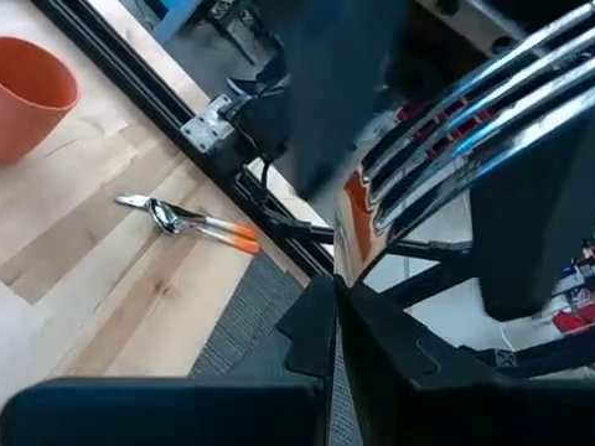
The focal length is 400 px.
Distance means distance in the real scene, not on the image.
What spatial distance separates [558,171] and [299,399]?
0.269 feet

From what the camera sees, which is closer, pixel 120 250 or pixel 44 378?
pixel 44 378

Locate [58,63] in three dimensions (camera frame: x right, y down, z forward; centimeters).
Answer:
(-22.8, -15.2, 38.0)

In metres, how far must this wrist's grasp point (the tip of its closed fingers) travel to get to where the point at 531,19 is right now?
0.095

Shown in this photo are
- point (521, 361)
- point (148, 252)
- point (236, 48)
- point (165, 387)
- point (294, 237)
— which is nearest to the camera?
point (165, 387)

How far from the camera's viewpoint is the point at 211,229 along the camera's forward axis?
1.885ft

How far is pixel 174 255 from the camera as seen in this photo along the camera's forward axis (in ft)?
1.641

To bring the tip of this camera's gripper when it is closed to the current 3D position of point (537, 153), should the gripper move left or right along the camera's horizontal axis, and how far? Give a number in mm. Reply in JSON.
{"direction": "right", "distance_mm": 46}

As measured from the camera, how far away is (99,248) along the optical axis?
429 millimetres

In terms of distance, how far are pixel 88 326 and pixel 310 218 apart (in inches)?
18.27

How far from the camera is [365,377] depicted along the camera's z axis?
0.078m

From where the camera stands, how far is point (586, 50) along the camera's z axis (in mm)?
93

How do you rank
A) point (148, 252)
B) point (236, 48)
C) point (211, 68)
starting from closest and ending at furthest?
point (148, 252), point (211, 68), point (236, 48)

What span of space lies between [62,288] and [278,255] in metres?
0.344

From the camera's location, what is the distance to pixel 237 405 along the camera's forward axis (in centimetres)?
3.4

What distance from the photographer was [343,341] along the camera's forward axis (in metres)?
0.094

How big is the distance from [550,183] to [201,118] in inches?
24.92

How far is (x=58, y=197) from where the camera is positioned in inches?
16.70

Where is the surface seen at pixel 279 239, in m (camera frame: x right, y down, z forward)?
(-0.030, 0.028, 0.676)

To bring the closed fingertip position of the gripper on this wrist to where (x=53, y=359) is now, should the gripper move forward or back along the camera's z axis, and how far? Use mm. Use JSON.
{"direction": "forward", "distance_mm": 232}

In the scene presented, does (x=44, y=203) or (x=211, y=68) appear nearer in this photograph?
(x=44, y=203)

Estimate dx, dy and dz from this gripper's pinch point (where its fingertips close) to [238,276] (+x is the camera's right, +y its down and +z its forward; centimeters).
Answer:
(-9.3, 5.6, 45.9)

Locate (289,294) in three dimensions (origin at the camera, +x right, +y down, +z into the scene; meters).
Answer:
(-0.013, 0.112, 0.632)

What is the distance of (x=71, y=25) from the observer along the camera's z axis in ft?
1.823

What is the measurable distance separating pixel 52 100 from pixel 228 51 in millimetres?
2748

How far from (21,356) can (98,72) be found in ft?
1.345

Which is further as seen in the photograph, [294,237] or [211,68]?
[211,68]
